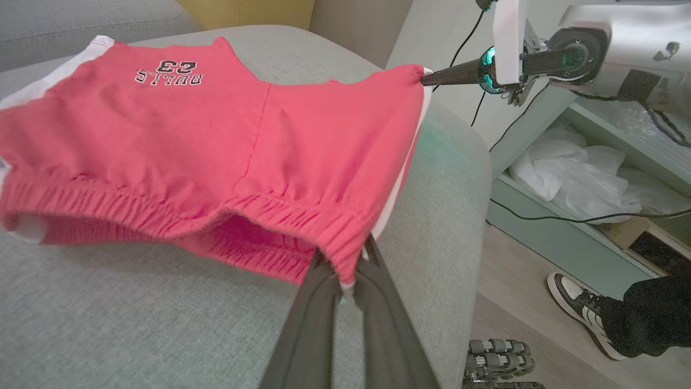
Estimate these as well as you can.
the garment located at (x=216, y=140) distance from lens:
8.7in
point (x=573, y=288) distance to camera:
30.1in
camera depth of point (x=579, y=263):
34.2in
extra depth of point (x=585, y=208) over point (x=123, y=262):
25.1in
